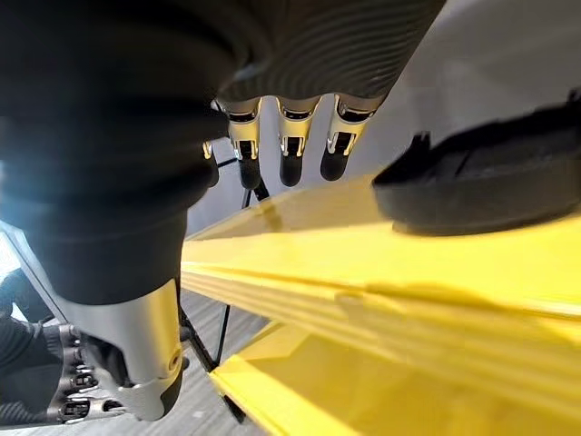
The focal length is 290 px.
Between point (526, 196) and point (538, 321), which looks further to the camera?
point (526, 196)

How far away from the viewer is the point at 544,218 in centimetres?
10.3

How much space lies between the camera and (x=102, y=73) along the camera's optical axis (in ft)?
0.143

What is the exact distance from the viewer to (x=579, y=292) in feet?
0.219

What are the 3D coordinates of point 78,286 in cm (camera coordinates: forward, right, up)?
(6.8, -4.7, -1.3)

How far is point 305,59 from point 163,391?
119mm

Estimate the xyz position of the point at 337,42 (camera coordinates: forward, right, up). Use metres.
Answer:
(0.073, 0.015, 0.048)

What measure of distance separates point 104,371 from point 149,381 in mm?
14

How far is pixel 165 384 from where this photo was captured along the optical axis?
10.4 cm

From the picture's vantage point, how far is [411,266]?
0.339 ft

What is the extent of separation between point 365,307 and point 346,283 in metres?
0.011

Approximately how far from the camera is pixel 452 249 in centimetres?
10.5

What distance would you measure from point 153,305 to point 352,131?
0.415ft

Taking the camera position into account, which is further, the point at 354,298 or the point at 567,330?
the point at 354,298

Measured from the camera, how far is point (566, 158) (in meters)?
0.093

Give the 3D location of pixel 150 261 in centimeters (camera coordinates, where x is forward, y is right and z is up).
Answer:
(7.2, -3.1, -0.7)

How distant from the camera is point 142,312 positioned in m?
0.080

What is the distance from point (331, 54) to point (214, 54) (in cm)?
3.8

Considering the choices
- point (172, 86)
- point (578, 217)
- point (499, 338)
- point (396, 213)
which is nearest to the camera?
point (172, 86)

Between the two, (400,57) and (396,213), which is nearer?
(400,57)

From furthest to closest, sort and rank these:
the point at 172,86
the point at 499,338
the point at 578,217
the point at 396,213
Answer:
the point at 396,213 → the point at 578,217 → the point at 499,338 → the point at 172,86

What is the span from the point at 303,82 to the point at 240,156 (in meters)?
0.098

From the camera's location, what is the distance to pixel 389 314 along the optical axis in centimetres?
9.6
